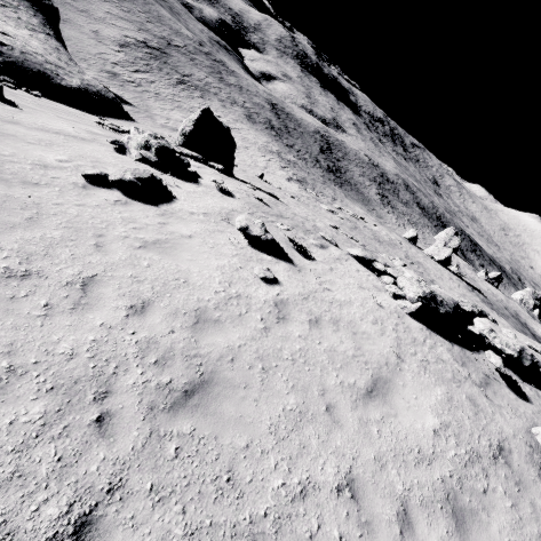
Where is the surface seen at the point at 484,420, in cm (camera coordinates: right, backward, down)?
(494, -877, 349)

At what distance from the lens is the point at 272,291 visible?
9.11 m

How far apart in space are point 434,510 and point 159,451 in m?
5.02

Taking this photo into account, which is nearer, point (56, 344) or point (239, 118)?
point (56, 344)

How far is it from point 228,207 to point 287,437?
802 cm

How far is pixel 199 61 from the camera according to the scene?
67.2 m

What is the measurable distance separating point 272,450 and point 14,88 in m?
20.8

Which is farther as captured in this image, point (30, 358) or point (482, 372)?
point (482, 372)

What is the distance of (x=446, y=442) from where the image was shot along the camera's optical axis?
7837 mm

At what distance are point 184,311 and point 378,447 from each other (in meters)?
4.56

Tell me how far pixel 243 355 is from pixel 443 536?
14.9 feet

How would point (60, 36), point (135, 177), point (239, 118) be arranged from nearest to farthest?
point (135, 177) → point (60, 36) → point (239, 118)

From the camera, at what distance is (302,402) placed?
6.95 metres

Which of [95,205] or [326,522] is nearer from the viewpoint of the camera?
[326,522]

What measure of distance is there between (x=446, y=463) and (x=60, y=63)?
104 feet

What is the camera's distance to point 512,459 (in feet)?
27.0

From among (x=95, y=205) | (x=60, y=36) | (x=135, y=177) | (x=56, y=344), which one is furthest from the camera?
(x=60, y=36)

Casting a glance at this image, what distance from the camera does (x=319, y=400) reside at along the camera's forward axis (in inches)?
283

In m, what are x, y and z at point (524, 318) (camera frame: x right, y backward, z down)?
(41.55, -62.94, 7.95)

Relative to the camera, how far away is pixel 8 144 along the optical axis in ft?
31.0

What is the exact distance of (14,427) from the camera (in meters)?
4.36

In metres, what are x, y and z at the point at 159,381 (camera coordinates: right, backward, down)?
(-1.80, -5.77, 1.79)

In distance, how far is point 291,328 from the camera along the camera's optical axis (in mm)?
8339
